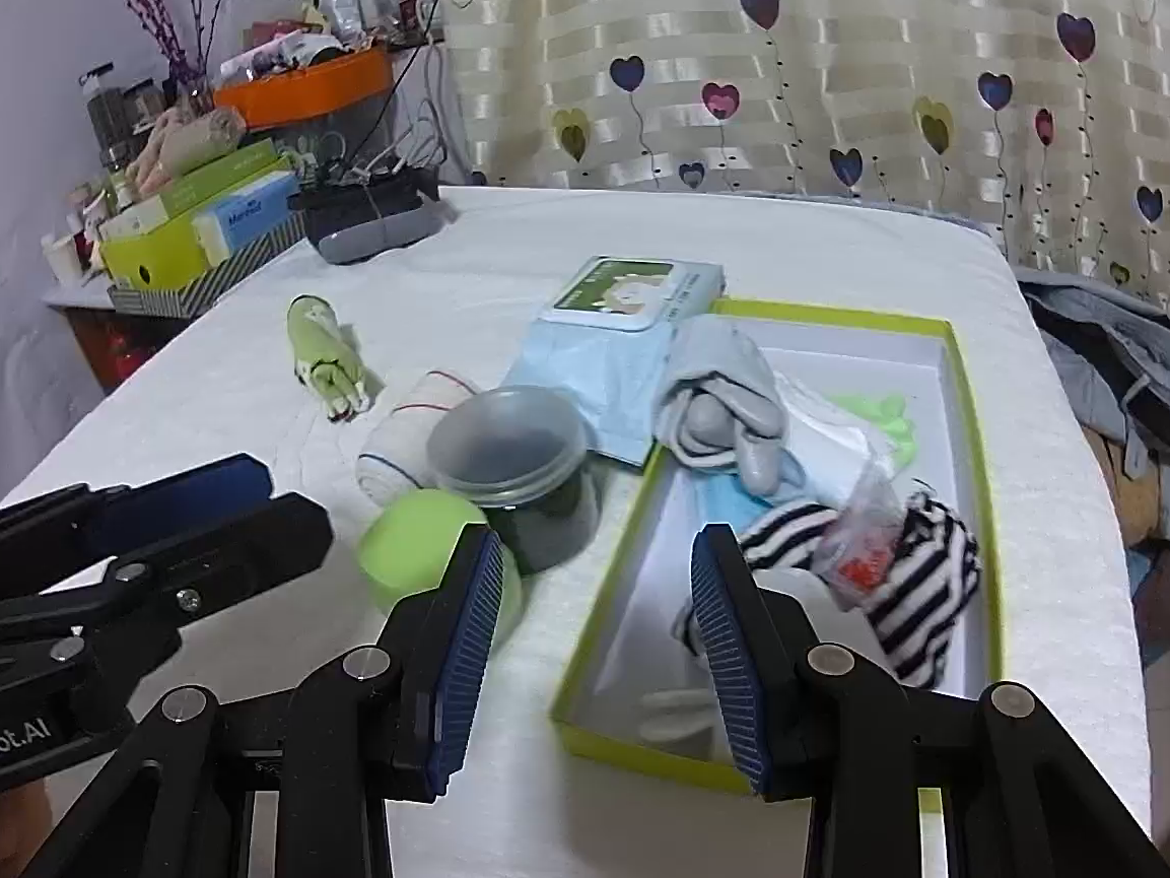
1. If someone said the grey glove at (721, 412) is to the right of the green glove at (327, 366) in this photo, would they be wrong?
no
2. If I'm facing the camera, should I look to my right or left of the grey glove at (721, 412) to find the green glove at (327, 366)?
right
